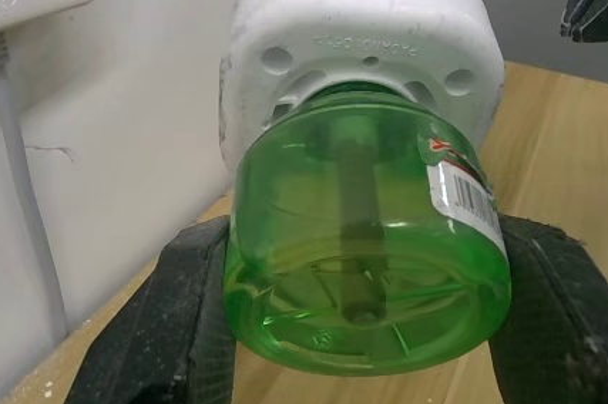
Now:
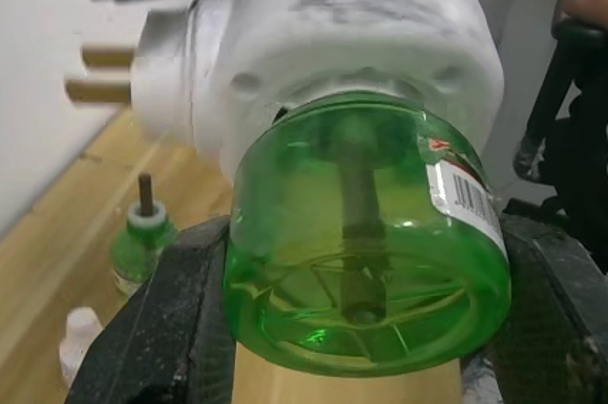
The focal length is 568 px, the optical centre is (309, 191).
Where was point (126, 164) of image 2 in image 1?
hidden
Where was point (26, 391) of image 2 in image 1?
hidden
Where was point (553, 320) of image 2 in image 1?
on the gripper
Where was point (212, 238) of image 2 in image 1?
on the gripper
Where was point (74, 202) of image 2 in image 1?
hidden
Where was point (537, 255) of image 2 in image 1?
on the gripper
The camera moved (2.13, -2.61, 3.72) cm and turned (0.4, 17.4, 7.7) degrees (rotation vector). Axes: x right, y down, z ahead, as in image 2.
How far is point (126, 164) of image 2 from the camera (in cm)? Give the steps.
Same point in image 1: hidden, so can't triangulate
Depth ≈ 45.1 cm
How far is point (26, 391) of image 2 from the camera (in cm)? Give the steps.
Same point in image 1: hidden, so can't triangulate
Depth ≈ 27.7 cm
